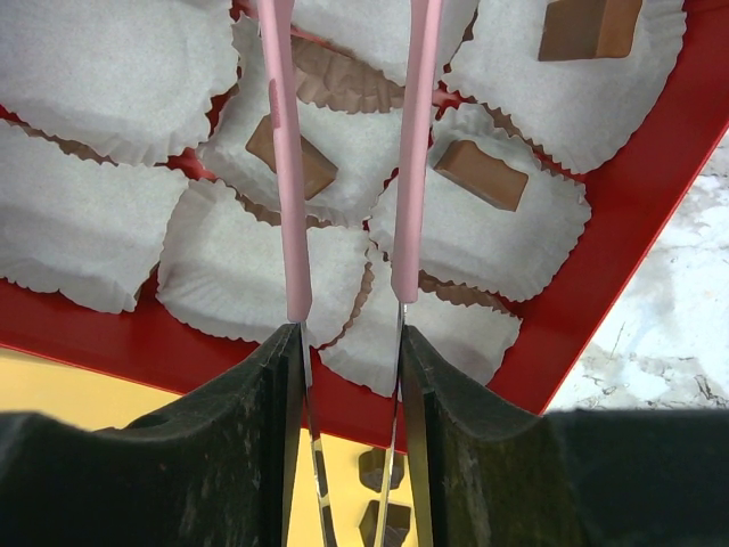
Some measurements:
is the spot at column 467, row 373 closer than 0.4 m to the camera yes
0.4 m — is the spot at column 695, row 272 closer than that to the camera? yes
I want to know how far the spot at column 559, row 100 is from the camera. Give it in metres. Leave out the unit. 0.186
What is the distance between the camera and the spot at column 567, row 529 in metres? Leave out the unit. 0.031
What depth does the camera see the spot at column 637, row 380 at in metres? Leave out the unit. 0.251
